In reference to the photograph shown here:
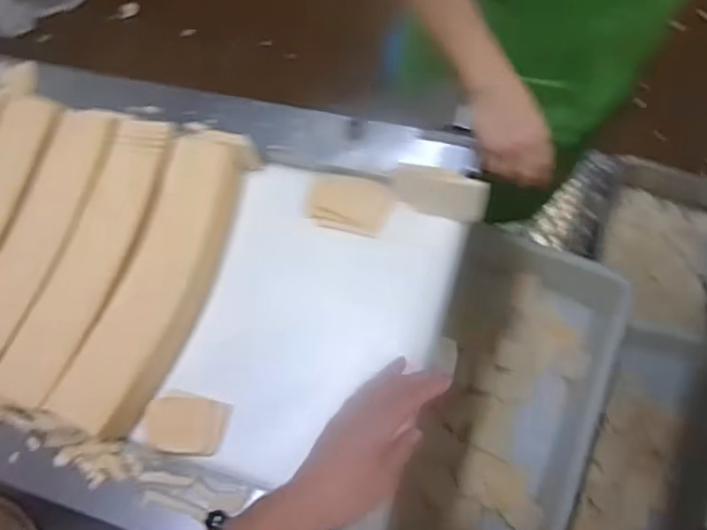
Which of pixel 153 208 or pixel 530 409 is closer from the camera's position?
pixel 153 208

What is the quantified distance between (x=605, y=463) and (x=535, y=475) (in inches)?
14.74

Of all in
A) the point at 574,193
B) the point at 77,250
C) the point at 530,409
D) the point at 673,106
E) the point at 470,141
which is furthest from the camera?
the point at 673,106

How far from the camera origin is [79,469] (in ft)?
2.149

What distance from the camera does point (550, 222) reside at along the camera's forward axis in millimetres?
1618

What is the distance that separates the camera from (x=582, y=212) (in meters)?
1.659

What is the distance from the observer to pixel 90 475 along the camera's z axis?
0.642 m

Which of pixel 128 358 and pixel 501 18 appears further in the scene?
pixel 501 18

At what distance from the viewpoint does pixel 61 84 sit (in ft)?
2.797

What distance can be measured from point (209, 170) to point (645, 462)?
1.244 meters

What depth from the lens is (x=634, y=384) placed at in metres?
1.485

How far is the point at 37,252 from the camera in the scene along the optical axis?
0.715 meters

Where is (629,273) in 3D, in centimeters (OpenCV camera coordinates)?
(73.0, 2.5, 172.9)

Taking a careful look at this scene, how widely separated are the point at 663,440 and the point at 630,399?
11.8 cm

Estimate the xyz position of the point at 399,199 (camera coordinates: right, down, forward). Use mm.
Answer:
(50, -75, 721)

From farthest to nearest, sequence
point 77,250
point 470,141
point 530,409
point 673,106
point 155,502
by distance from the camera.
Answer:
point 673,106 → point 530,409 → point 470,141 → point 77,250 → point 155,502

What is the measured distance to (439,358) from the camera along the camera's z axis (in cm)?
84.3

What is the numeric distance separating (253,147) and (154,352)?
0.904ft

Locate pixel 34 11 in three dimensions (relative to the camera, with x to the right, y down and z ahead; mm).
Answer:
(-1171, -922, 2205)

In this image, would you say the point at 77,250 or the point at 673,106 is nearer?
the point at 77,250

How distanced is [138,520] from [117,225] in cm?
32.9

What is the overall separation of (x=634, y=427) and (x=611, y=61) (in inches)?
37.78

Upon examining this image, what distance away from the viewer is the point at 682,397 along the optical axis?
148.0cm
